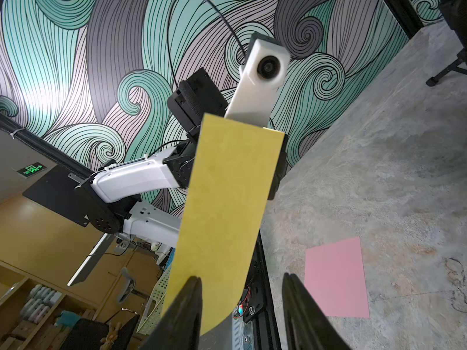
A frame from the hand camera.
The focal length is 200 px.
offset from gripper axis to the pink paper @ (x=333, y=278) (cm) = right 17 and down 22
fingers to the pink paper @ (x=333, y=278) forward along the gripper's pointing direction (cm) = 17
